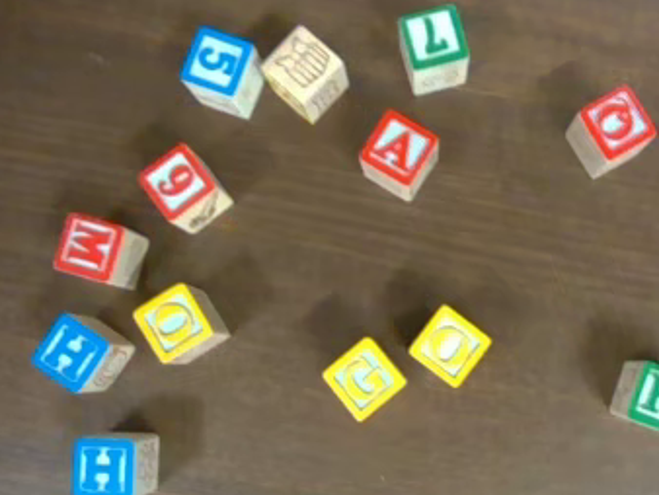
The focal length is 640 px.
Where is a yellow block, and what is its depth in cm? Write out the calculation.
Location: (367, 380)
Edges: (343, 354), (383, 402)
Span in pixels = √((383 - 343)² + (402 - 354)²) = 62 px
Actual span ≈ 3.1 cm
Depth = focal length × actual span / span in pixels = 640 × 3.1 / 62 = 32.0 cm
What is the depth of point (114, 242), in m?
0.315
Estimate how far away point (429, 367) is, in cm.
31.1
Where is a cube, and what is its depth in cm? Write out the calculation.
Location: (400, 149)
Edges: (371, 139), (428, 173)
Span in pixels = √((428 - 371)² + (173 - 139)²) = 66 px
Actual span ≈ 3.3 cm
Depth = focal length × actual span / span in pixels = 640 × 3.3 / 66 = 32.0 cm
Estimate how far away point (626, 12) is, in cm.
35.5
